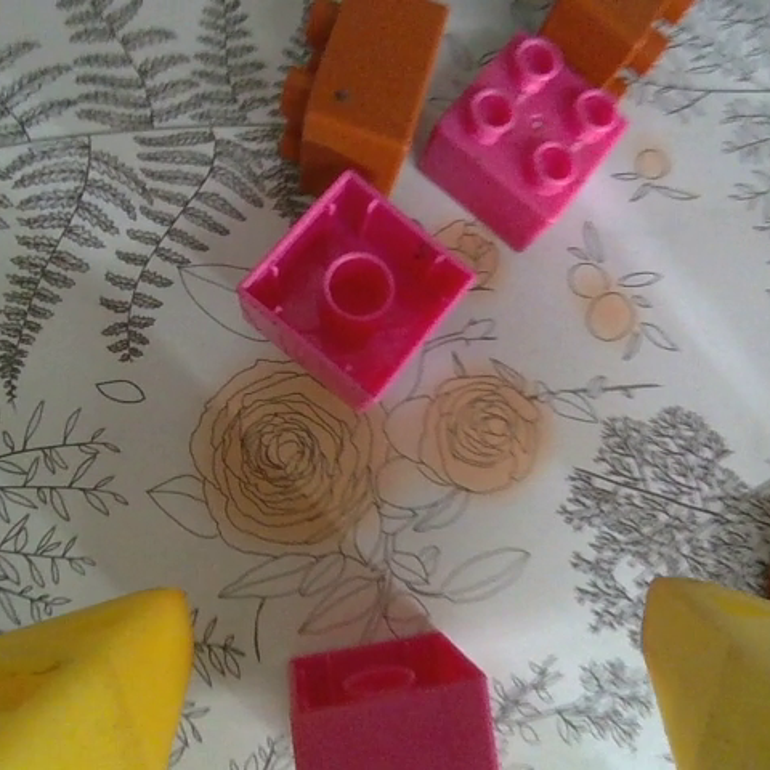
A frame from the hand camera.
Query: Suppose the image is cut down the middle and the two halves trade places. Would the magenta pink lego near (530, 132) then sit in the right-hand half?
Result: no
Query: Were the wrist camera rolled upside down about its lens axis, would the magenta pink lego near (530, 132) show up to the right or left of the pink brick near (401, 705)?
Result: left
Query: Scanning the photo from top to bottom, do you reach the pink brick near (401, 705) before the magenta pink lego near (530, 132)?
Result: no
